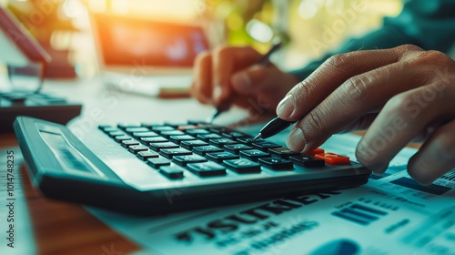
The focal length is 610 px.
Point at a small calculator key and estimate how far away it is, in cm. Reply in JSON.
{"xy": [207, 169], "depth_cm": 29.1}
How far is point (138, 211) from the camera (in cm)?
26.7
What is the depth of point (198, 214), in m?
0.276
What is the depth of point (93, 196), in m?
0.258
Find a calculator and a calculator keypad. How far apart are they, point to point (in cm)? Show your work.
Calculator: pixel (173, 166), depth ~ 30.4 cm
Calculator keypad: pixel (209, 151), depth ~ 32.9 cm
Difference across the image ~ 1.8 cm
Depth difference = 32.9 - 30.4 = 2.5 cm
Distance = sqrt(difference across the image**2 + depth difference**2) = sqrt(1.8**2 + 2.5**2) = 3.1 cm
